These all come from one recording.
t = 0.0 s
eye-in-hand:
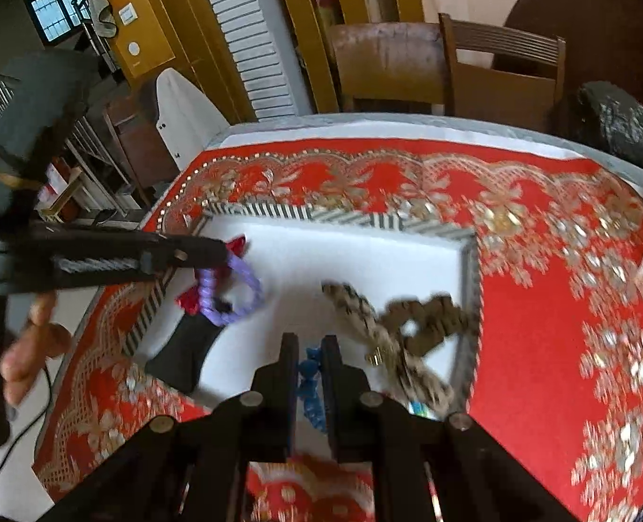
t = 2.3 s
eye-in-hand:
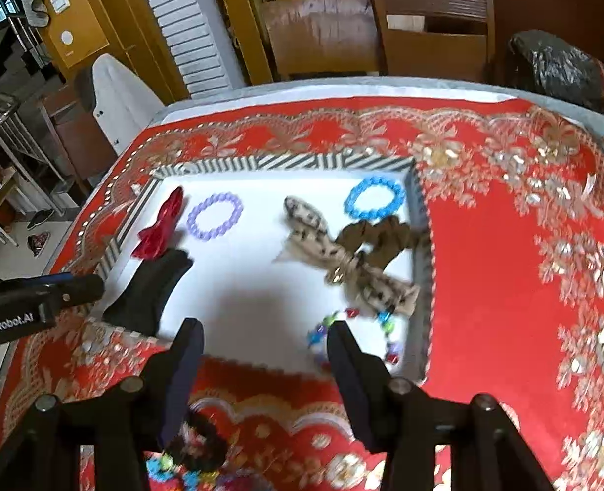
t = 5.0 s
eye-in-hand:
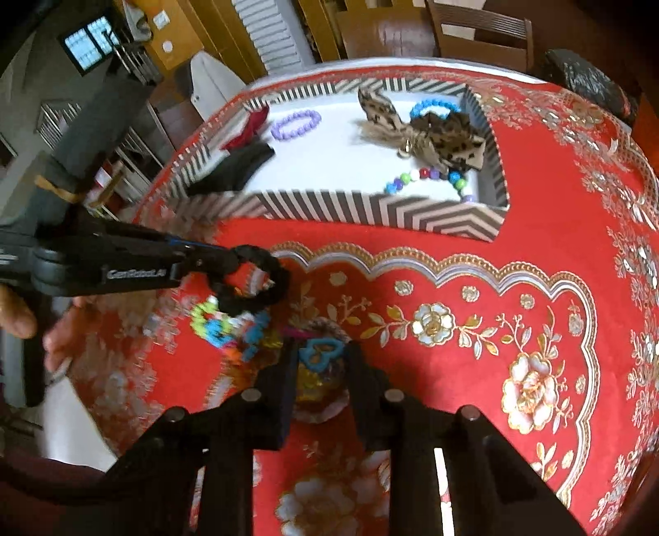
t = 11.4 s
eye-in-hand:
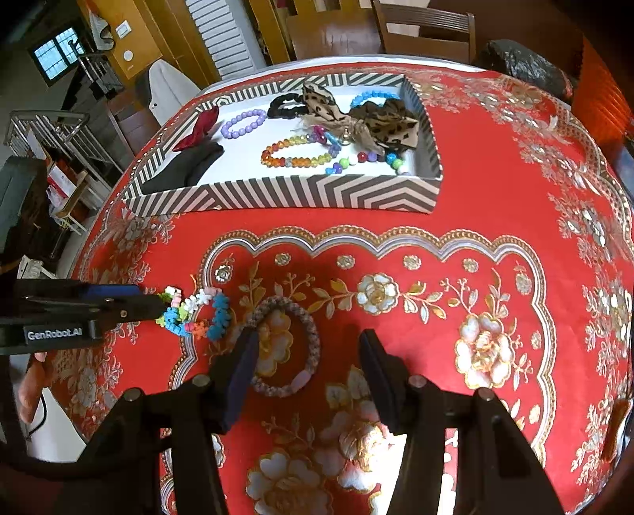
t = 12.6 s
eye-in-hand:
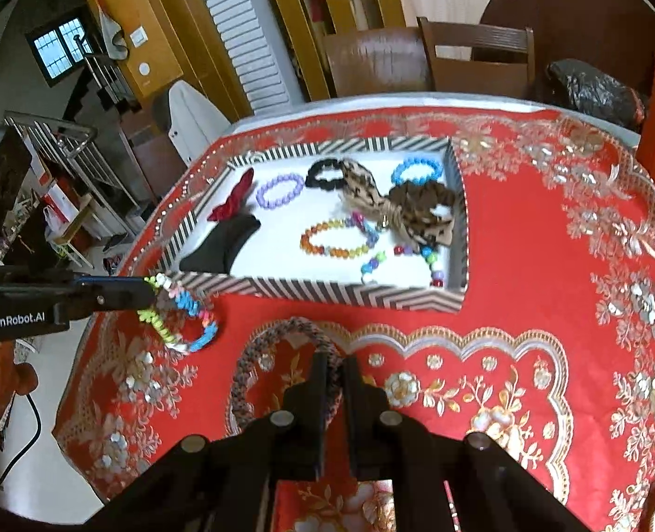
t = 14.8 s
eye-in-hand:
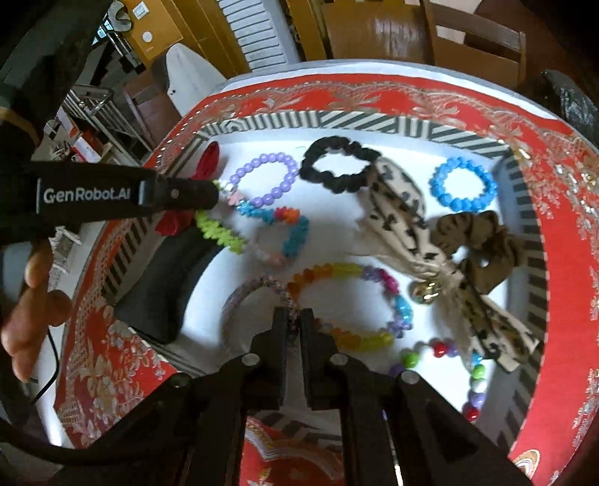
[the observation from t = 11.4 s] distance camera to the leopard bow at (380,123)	17.0 centimetres
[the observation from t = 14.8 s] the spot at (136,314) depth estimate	13.6 centimetres
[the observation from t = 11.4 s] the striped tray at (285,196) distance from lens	17.9 centimetres
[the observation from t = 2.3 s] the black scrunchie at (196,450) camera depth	18.7 centimetres
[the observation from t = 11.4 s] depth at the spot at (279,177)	16.0 centimetres
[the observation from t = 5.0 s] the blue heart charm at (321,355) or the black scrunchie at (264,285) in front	the blue heart charm
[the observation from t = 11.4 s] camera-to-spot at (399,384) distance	7.6 centimetres
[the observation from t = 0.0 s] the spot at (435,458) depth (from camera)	6.4 centimetres
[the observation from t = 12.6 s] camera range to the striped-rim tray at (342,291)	22.6 centimetres
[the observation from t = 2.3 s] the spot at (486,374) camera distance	19.4 centimetres
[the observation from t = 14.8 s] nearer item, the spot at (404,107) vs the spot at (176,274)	the spot at (176,274)
